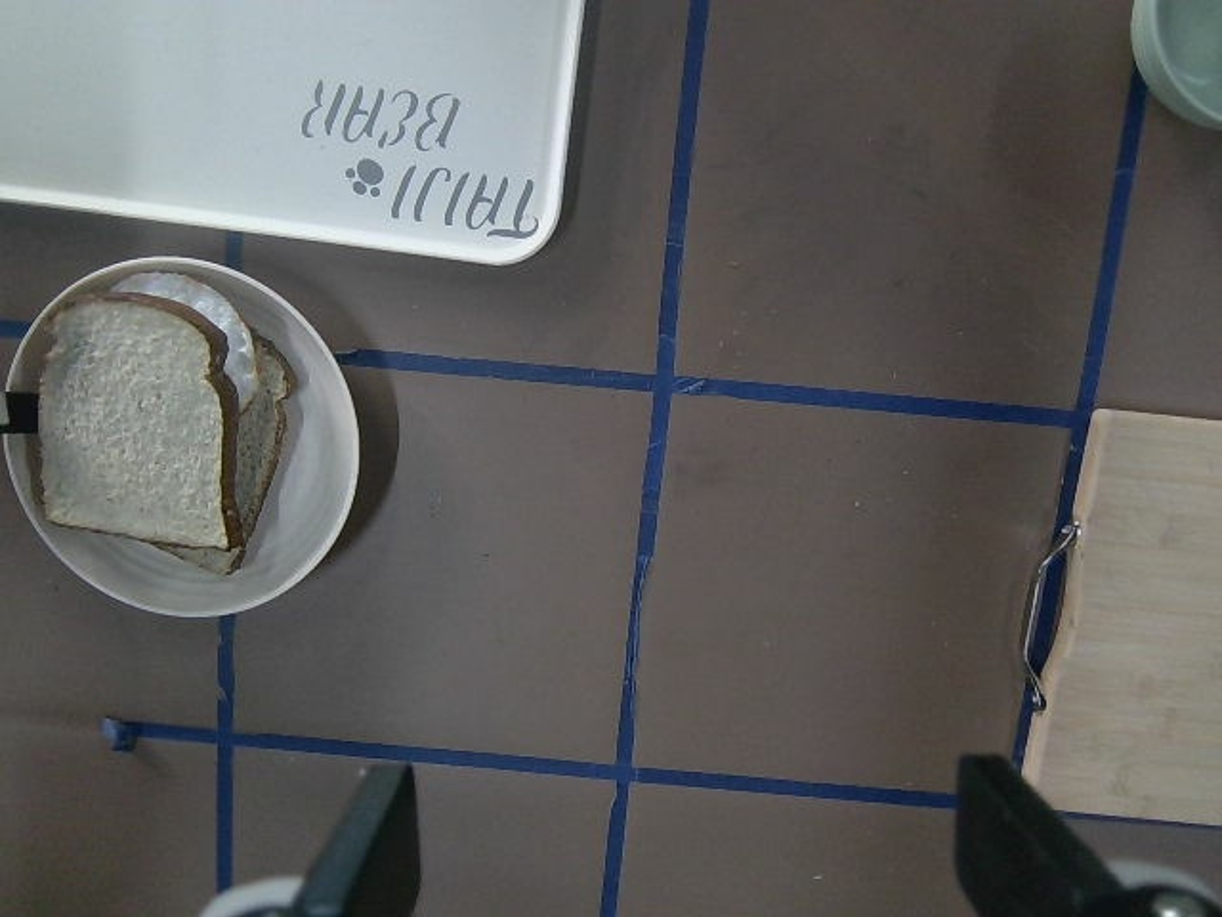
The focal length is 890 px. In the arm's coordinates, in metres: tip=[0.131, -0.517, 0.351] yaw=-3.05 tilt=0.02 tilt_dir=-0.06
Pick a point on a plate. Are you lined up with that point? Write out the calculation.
Plate: pixel (308, 505)
Where the gripper would land: (649, 492)
Gap right in the image ≈ -0.197 m
Gap up in the image ≈ -0.003 m
Image right, in the arm's axes = (cos(yaw), sin(yaw)) = (cos(-3.05), sin(-3.05)) = (-0.996, -0.091)
Image up, in the arm's axes = (-sin(yaw), cos(yaw)) = (0.091, -0.996)
Move = gap right · image right + gap up · image up = -0.197 · (-0.996, -0.091) + (-0.003) · (0.091, -0.996) = (0.196, 0.021) m
New position = tip + move = (0.131, -0.517) + (0.196, 0.021) = (0.327, -0.496) m
Distance to move = √(0.196² + 0.021²) = 0.197 m
Lined up (within 0.02 m)? 0.197 ≥ 0.02, so no
